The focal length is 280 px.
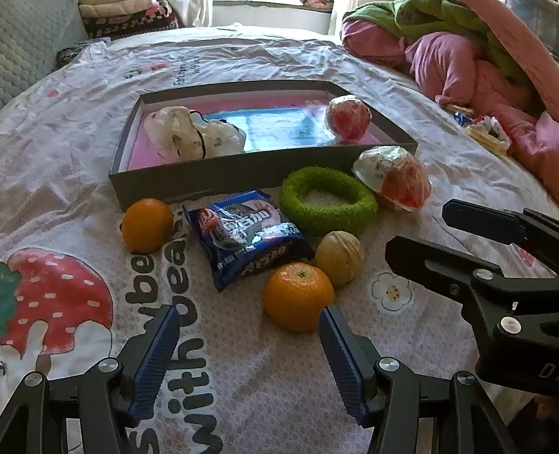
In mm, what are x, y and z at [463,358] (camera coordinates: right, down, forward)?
(122, 81, 134)

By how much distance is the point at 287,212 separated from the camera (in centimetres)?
19.3

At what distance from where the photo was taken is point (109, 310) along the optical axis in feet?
0.447

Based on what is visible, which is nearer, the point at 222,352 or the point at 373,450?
the point at 373,450

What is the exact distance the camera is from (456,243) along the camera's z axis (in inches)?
8.24

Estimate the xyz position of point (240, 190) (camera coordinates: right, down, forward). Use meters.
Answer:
(-0.033, -0.031, 0.233)

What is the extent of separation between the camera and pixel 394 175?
0.197 meters

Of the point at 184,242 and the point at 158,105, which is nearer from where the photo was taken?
the point at 184,242

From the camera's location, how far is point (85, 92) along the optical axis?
0.400 m

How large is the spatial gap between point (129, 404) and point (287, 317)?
0.097 metres

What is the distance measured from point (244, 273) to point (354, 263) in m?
0.067

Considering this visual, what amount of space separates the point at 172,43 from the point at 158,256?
36.09 inches

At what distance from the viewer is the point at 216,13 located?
208.4 cm

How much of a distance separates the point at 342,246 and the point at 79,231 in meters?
0.199

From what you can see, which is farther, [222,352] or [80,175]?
[80,175]

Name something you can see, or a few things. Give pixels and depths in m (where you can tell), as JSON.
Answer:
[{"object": "tan ball", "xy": [339, 255], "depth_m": 0.164}, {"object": "green fuzzy ring", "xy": [327, 199]}, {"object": "printed white sheet", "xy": [54, 154], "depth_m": 0.247}, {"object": "wrapped red ball", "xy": [347, 117], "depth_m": 0.263}, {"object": "shallow grey box", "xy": [149, 191], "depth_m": 0.205}, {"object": "blue snack packet", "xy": [251, 236], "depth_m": 0.165}]

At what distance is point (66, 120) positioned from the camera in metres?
0.315

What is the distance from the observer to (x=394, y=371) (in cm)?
7.2
